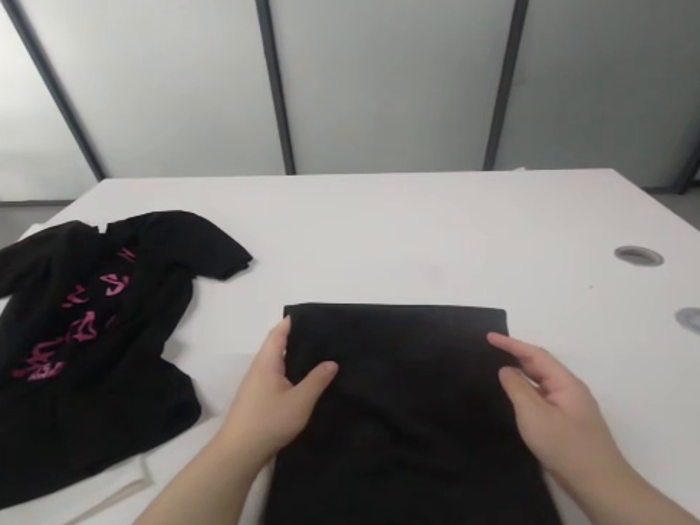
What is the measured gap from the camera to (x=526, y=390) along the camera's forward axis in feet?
1.36

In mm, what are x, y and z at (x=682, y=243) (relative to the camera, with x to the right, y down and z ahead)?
(555, -44, 752)

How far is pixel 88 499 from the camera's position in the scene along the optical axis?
0.42 meters

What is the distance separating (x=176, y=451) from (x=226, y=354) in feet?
0.47

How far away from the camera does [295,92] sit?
201.9cm

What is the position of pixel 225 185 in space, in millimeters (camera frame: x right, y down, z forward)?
(-277, -230, 980)

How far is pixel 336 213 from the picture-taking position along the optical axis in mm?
857

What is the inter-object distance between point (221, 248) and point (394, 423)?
461 mm

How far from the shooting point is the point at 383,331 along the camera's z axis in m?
0.48

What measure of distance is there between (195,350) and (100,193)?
2.089 feet

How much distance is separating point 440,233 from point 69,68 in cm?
214.1

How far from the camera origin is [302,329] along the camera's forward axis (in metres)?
0.48

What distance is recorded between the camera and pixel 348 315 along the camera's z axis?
0.49 metres

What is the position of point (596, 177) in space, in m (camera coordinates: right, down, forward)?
(0.543, -0.251, 0.969)

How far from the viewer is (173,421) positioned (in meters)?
0.48

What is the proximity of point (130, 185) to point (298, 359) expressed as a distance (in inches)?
31.52

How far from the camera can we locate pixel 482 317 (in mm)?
485
